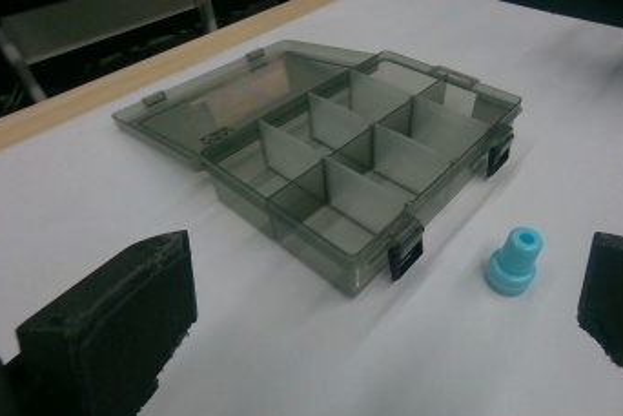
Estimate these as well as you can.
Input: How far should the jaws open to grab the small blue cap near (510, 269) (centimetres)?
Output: 2.3 centimetres
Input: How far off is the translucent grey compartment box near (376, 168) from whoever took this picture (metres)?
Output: 0.293 metres
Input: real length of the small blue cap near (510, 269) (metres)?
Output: 0.041 metres
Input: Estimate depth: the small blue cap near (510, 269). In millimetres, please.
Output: 218 millimetres
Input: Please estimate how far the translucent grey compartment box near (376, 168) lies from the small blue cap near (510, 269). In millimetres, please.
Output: 122 millimetres
